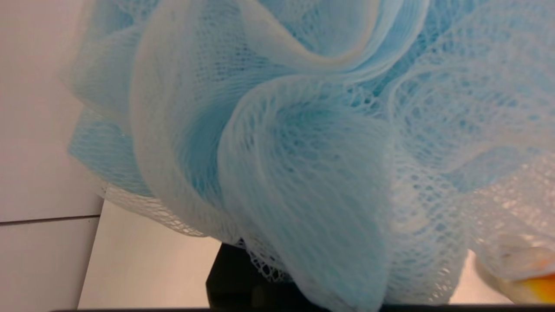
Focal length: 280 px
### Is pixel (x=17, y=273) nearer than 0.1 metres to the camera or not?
No

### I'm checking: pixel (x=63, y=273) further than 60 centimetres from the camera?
No

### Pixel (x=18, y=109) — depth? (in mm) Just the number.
229

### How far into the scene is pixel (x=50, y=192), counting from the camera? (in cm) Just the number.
26.9

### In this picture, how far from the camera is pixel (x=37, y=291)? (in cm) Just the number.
27.7

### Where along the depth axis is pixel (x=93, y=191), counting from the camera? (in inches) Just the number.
12.9

